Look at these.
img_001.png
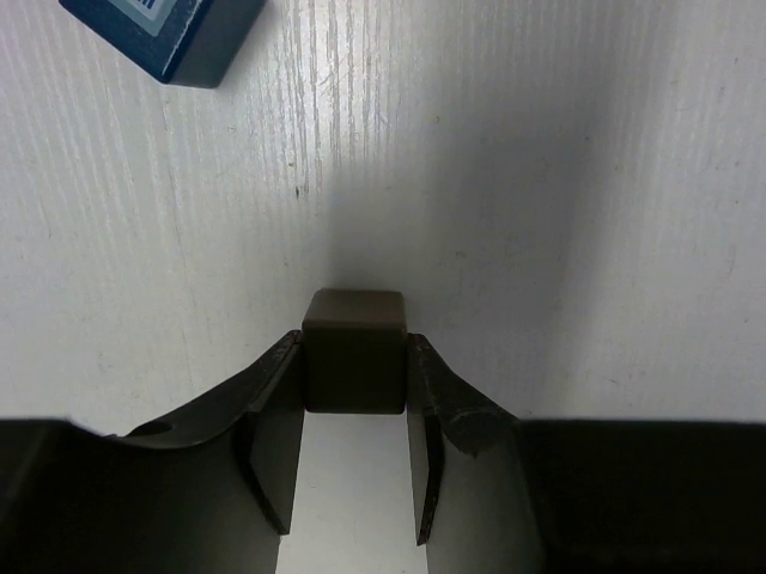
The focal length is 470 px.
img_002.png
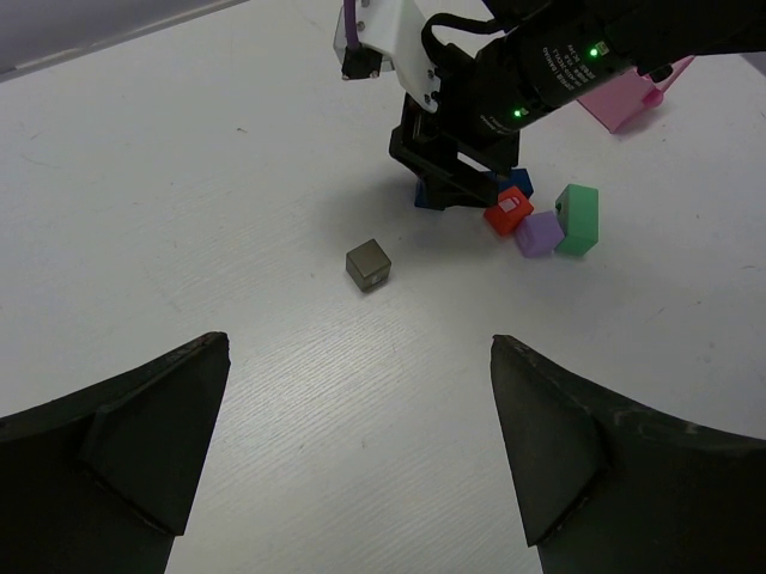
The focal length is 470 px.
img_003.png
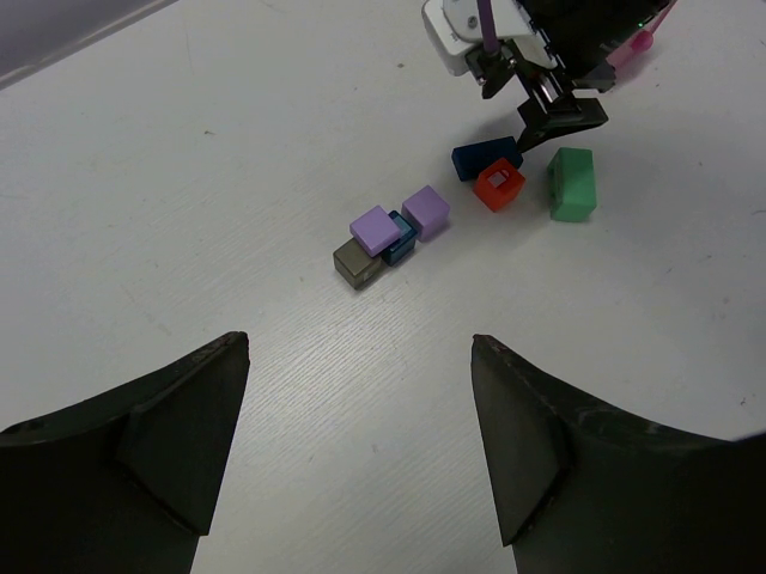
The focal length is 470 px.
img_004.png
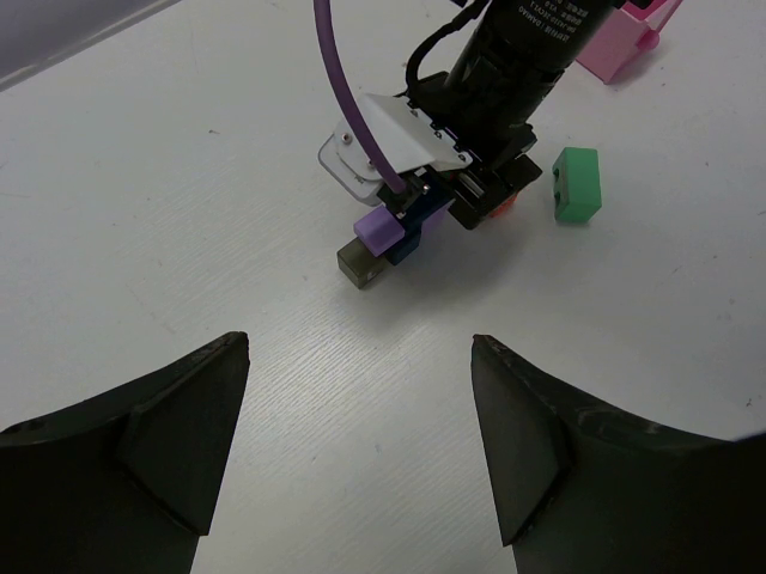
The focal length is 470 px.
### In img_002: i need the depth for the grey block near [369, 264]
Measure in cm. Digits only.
39.7

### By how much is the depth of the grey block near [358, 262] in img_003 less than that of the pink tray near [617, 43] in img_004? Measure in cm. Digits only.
6.4

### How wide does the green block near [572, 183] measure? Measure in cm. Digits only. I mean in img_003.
3.8

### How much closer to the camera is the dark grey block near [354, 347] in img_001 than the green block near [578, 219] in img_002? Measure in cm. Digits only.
30.4

